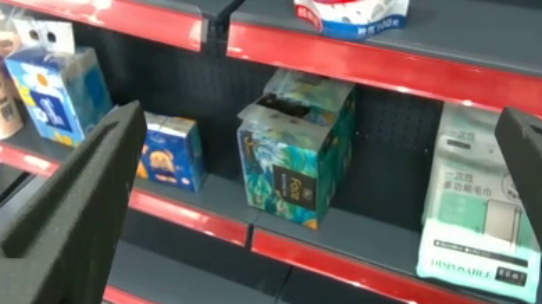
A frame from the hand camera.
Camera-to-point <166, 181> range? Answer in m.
0.822
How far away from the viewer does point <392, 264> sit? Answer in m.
0.714
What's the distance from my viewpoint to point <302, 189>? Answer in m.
0.705
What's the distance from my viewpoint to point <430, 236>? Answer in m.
0.693
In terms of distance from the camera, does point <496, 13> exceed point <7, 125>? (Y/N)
N
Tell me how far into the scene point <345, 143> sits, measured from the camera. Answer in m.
0.776
